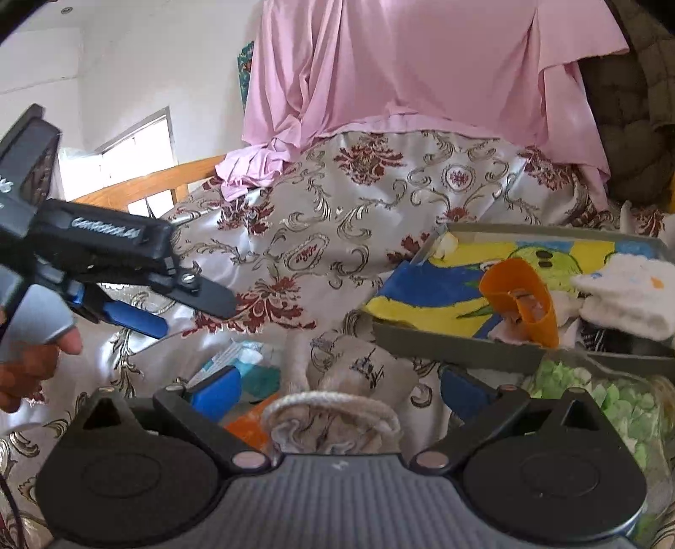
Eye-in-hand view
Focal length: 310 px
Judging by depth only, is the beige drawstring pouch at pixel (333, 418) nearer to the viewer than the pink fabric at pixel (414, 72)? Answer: Yes.
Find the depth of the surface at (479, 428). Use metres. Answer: 0.065 m.
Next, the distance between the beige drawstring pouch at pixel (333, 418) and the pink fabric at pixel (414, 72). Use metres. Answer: 0.966 m.
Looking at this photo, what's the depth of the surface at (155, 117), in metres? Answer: 1.263 m.
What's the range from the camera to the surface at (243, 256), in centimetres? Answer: 48.4 cm.
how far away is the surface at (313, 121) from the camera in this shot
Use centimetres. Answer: 88.4 cm.
